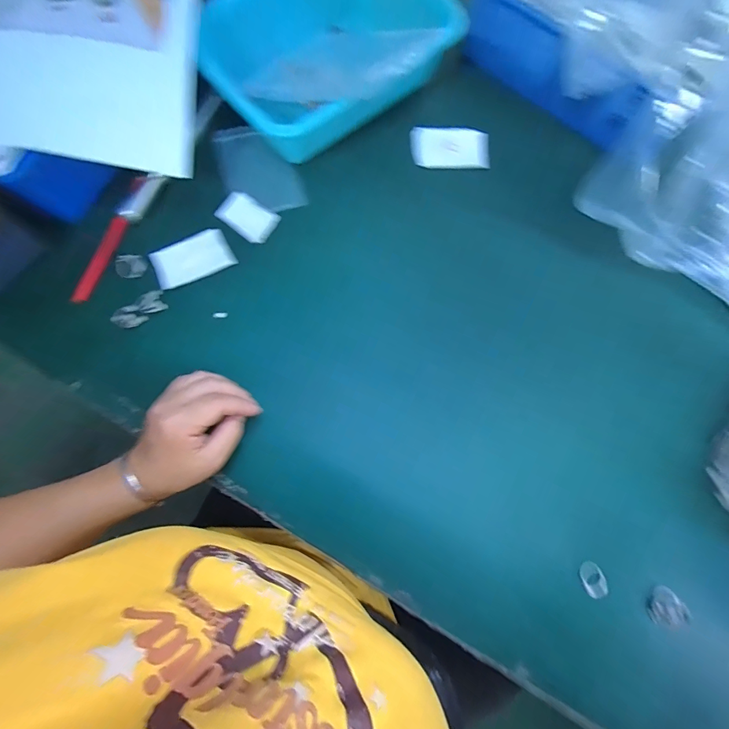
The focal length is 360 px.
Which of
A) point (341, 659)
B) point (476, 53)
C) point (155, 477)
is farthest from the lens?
point (476, 53)

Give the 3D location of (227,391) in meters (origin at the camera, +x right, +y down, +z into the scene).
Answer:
(-0.123, 0.024, 0.319)

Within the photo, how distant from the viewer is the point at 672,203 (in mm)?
374

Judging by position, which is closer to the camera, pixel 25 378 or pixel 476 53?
pixel 476 53

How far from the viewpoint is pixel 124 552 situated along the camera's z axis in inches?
8.29

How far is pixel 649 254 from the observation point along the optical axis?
37.4 centimetres

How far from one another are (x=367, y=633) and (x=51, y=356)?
508mm

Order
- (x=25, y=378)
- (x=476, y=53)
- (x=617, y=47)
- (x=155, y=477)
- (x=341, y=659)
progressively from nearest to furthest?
(x=341, y=659) < (x=155, y=477) < (x=617, y=47) < (x=476, y=53) < (x=25, y=378)

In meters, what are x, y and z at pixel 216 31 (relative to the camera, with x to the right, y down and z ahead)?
(-0.151, -0.338, 0.361)

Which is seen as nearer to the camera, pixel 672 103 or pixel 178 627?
pixel 178 627

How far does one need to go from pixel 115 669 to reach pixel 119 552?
70 millimetres

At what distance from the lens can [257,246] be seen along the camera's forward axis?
1.321 feet

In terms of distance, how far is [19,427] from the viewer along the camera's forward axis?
1.276 meters

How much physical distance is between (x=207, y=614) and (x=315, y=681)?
7.0cm

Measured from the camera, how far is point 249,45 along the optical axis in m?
0.398

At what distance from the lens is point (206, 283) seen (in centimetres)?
38.9

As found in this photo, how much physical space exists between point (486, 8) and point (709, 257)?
1.205 ft

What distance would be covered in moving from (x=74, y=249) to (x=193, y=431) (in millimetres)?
316

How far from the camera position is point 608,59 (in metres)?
0.354

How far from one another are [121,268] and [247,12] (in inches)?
12.19

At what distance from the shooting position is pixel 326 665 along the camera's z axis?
0.673 ft

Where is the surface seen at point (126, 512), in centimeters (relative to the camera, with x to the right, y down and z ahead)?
(-19.9, 12.5, 29.9)

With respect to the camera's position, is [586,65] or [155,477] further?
[586,65]
